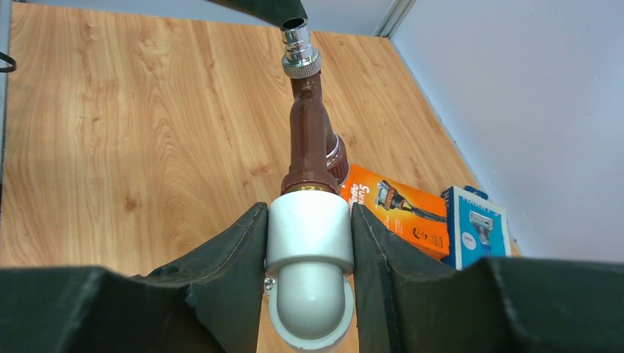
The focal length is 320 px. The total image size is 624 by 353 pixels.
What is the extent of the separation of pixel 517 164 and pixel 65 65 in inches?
29.20

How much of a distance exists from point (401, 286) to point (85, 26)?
59.5 centimetres

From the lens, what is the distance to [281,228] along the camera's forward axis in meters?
0.12

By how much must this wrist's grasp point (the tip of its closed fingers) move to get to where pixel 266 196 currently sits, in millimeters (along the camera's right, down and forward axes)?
(-53, 12, 286)

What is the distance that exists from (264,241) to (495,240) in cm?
50.2

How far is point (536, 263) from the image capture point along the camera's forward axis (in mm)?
35

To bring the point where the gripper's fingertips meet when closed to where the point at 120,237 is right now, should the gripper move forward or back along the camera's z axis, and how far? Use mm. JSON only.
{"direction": "forward", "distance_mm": 196}

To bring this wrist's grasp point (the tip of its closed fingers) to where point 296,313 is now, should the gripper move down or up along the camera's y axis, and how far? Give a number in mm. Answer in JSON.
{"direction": "down", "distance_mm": 31}

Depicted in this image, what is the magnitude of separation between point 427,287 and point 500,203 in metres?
0.66

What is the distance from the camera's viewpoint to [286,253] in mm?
117

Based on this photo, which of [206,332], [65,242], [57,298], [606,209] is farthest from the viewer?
[606,209]

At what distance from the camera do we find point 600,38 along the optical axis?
0.46 metres

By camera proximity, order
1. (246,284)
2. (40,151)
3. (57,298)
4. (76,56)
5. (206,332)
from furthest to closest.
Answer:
1. (76,56)
2. (40,151)
3. (246,284)
4. (206,332)
5. (57,298)

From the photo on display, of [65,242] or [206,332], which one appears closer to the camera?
[206,332]

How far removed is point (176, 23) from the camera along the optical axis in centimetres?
54.2

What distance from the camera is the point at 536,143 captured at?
0.54 m

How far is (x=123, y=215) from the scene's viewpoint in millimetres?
359

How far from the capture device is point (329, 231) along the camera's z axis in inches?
4.77

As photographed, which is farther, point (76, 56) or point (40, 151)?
point (76, 56)

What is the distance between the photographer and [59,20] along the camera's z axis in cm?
46.0

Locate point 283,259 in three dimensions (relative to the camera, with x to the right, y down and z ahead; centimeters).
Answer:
(-0.9, 3.1, 11.7)

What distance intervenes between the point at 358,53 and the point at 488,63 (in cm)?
25.9

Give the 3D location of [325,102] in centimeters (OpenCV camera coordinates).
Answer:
(3.1, -13.1, 57.6)

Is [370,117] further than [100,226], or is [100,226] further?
[370,117]

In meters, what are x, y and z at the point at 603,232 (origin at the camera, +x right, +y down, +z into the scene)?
(0.450, 0.088, 0.477)

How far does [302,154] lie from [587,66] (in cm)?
55.6

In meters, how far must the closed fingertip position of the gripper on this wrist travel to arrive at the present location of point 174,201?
0.29
